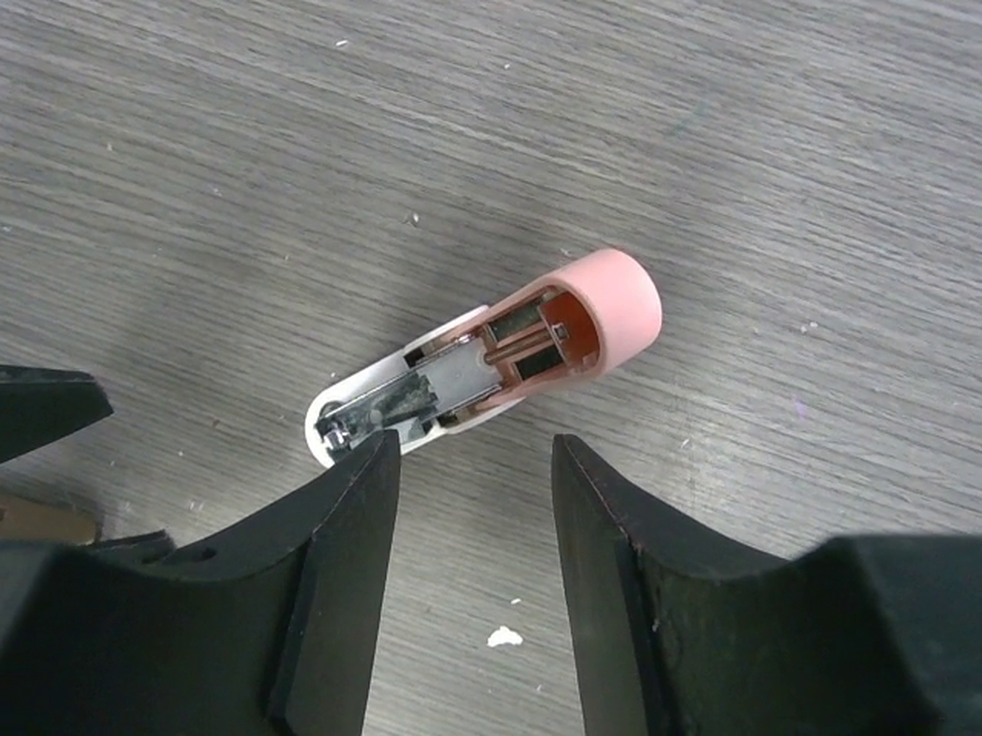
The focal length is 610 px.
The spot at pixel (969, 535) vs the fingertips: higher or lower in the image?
lower

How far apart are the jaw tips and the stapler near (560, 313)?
around 4.6 cm

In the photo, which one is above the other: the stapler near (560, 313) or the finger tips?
the stapler near (560, 313)

